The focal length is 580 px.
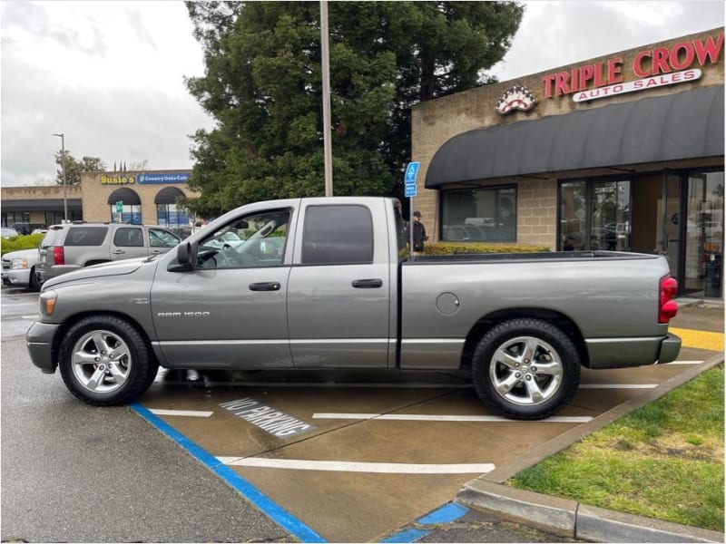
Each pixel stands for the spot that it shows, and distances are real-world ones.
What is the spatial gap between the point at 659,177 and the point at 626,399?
8555mm

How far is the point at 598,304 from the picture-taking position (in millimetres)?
4742

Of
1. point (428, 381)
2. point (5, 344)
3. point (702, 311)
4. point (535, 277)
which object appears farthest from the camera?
point (702, 311)

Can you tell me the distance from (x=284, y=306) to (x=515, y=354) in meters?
2.04

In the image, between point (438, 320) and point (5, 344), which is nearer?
point (438, 320)

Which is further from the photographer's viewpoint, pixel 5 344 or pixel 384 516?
pixel 5 344

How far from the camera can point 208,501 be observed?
3.59 metres

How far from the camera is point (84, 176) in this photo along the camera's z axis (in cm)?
5034

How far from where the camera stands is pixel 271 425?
4945 millimetres

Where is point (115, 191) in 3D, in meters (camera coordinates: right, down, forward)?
(-21.13, -6.86, 49.47)

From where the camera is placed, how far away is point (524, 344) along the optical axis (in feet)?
16.1

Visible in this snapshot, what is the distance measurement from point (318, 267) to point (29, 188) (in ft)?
202

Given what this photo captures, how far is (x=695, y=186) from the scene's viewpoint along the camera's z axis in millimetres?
11320

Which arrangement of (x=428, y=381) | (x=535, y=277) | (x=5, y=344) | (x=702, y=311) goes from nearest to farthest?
(x=535, y=277) < (x=428, y=381) < (x=5, y=344) < (x=702, y=311)

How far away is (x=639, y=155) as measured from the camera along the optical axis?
1095 centimetres

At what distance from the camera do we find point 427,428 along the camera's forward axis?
4.85 meters

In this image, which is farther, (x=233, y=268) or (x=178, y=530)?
(x=233, y=268)

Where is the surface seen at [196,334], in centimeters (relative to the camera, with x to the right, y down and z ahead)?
(-151, 57, 526)

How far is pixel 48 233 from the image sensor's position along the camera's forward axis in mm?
13742

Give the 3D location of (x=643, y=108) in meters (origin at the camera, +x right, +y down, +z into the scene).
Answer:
(5.51, -3.21, 11.35)

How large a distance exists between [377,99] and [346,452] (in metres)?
14.0

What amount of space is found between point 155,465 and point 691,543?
338 cm

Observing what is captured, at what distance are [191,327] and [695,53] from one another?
35.3ft
